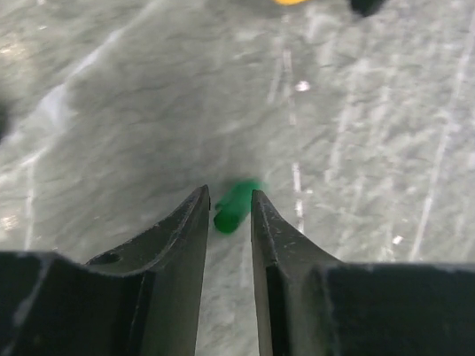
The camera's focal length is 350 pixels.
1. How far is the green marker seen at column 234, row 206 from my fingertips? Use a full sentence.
Right now, the green marker seen at column 234, row 206 is 22 millimetres from the gripper tips.
